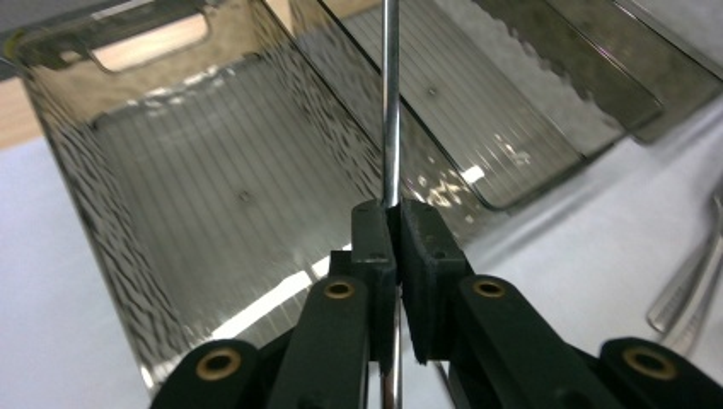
Operator: Under 40 centimeters from the camera, the point at (219,92)? (yes/no)
Robot: yes
Operator: Along the viewing direction, how far away is the point at (435,348)? No need to be exact.
Robot: Roughly 8 centimeters.
Operator: Can you tell how far the point at (103,87) is from the camera? No need to be exact.
Robot: Close to 28 centimeters.
Operator: Is it the point at (423,293) or the point at (410,115) that's closer to the camera?
Robot: The point at (423,293) is nearer.
Operator: Camera distance of the point at (273,118)? No need to be exact.
Robot: Estimated at 31 centimeters.
Operator: Give the depth of the point at (16,230) relative to the camera. No need to be exact.
Robot: Somewhere near 25 centimeters.
